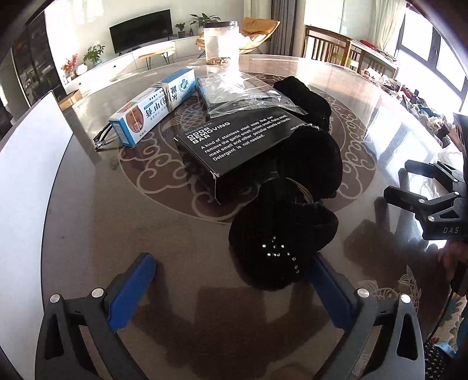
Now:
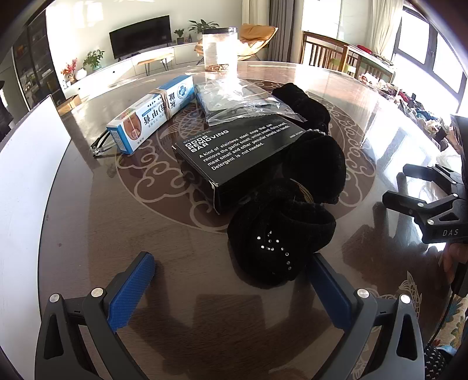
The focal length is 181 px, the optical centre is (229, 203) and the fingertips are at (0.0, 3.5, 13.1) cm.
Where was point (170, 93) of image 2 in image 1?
[171, 86]
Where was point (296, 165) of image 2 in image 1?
[291, 159]
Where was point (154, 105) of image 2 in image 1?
[156, 98]
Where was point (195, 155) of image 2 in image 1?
[196, 147]
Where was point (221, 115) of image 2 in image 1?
[223, 108]
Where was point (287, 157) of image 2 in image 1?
[282, 150]
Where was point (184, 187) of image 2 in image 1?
[185, 178]
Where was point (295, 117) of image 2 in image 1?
[296, 110]
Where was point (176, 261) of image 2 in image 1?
[178, 252]
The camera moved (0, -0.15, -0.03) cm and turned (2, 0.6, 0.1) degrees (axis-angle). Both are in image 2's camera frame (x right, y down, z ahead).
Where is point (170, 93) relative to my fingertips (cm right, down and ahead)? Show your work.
In image 1: (171, 86)
Lens distortion: too large to triangulate
Estimated depth ≈ 19.1 cm
Right of the camera ≈ -7.6 cm
Down from the camera ≈ -14.1 cm
From the fingertips = (right, down, depth) - fingertips = (-7.6, -14.1, 19.1) - (0.0, 3.5, 13.1) = (-7.6, -17.6, 6.0) cm
Between the fingers? no
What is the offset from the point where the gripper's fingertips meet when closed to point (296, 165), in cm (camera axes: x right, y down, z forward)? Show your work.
In image 1: (291, 159)
Lens distortion: small
Without the rotation = (291, 159) rotated by (-2, -0.6, -0.1) degrees = (288, 166)
Disparity in x = 288 - 296 = -8 px, too small to triangulate
Estimated depth ≈ 12.1 cm
Right of the camera ≈ 4.8 cm
Down from the camera ≈ -2.7 cm
From the fingertips = (right, down, depth) - fingertips = (4.8, -2.7, 12.1) - (0.0, 3.5, 13.1) = (4.8, -6.2, -1.0) cm
Between the fingers? no
